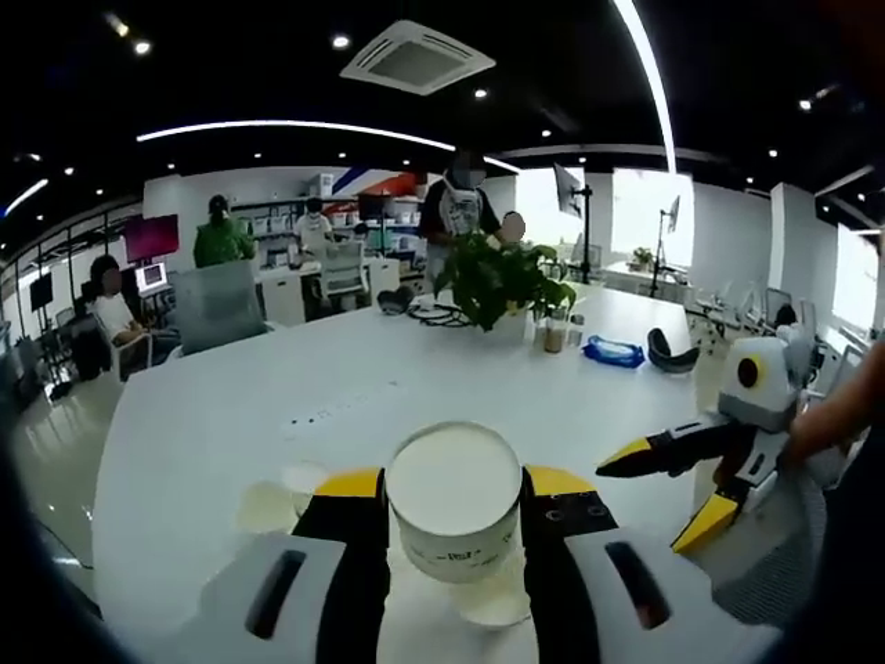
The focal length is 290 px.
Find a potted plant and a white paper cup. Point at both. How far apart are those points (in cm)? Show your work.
Potted plant: pixel (495, 282), depth ≈ 69.5 cm
White paper cup: pixel (452, 477), depth ≈ 9.5 cm
Offset in the image plane ≈ 20.1 cm
Depth offset = 69.5 - 9.5 = 60.0 cm
Straight-line distance = √(offset in the image plane² + depth offset²) = √(20.1² + 60.0²) = 63.3 cm
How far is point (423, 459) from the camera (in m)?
0.102
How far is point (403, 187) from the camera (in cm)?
573.1
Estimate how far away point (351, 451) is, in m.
0.406
